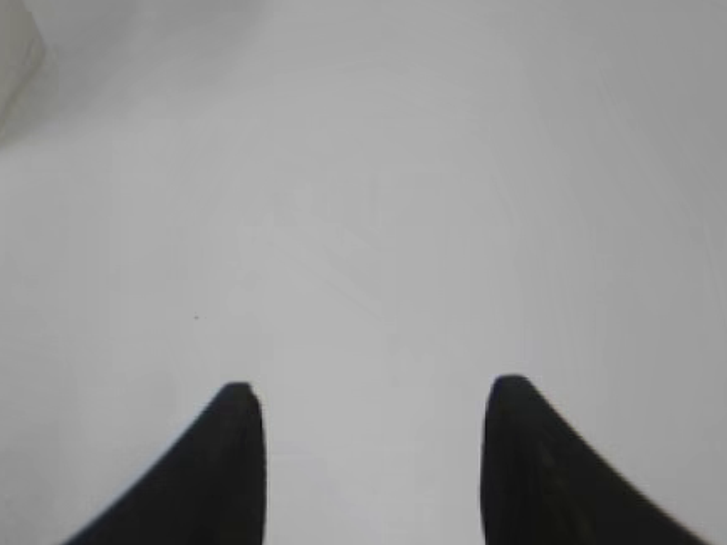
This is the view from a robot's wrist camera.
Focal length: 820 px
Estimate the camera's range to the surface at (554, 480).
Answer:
around 8.8 centimeters
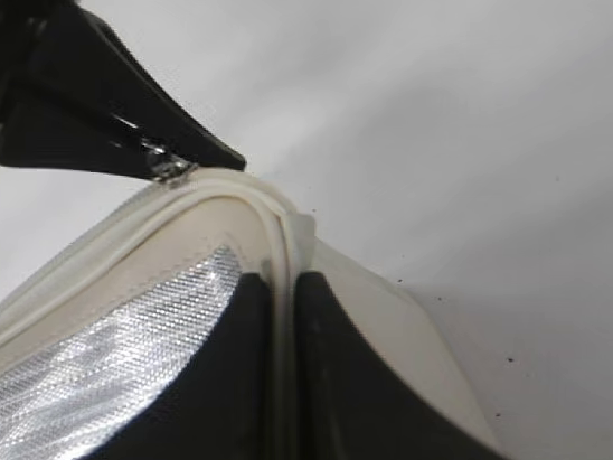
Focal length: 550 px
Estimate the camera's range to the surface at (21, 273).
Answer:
around 36.2 centimeters
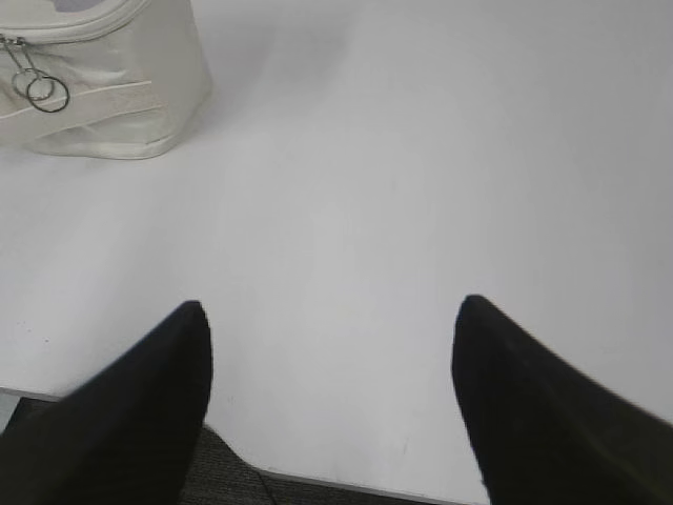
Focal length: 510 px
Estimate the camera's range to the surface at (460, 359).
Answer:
around 11.6 centimeters
